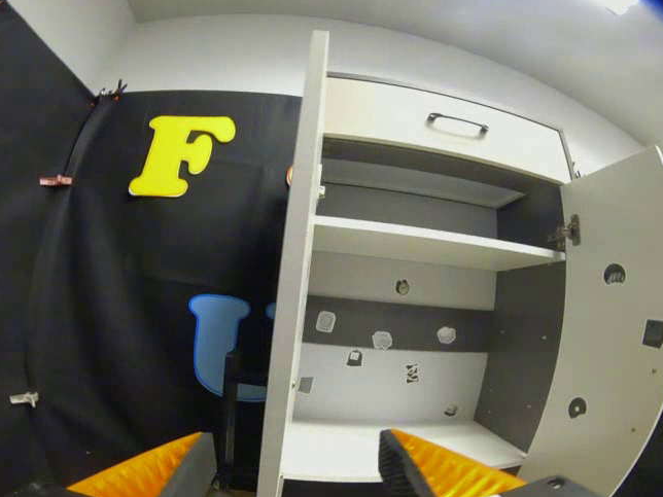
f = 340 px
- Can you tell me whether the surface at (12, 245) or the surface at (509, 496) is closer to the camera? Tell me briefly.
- That's the surface at (509, 496).
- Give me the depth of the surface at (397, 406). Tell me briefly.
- The depth is 0.363 m.
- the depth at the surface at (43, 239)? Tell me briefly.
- Close to 0.340 m.
